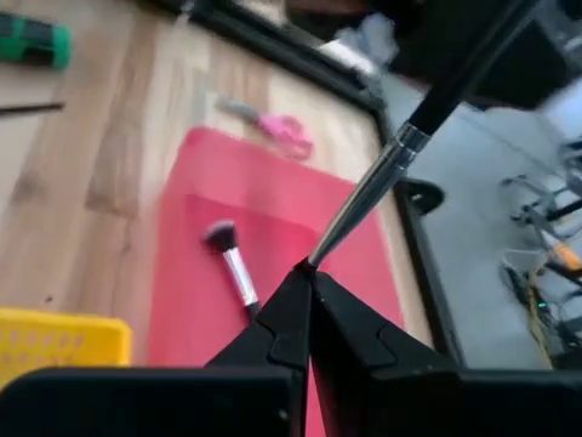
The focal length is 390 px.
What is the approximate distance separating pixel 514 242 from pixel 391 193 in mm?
2959

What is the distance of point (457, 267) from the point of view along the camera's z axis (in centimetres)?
241.8

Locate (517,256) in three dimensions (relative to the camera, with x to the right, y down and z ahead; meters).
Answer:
(1.585, 0.269, 2.828)

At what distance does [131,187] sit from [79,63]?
0.13 m

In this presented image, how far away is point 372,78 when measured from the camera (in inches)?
25.61

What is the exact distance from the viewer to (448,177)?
118.69 inches

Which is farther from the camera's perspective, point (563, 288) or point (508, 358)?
point (563, 288)

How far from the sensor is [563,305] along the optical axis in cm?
278.2

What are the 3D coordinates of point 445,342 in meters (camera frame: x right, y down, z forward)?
(0.162, 0.131, 0.420)

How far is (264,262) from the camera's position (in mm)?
345

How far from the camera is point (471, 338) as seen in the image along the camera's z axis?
6.949ft

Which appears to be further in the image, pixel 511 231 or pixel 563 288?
pixel 511 231

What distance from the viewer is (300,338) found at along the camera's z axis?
0.07 meters

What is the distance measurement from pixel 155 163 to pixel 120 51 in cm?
13.2

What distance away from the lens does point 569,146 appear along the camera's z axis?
3376 mm

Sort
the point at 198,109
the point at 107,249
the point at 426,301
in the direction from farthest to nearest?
1. the point at 426,301
2. the point at 198,109
3. the point at 107,249

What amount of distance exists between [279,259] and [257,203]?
0.181 ft

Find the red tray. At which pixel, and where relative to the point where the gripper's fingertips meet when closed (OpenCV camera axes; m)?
(199,243), offset (-0.080, 0.001, 0.207)

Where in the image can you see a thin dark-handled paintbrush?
(417,115)
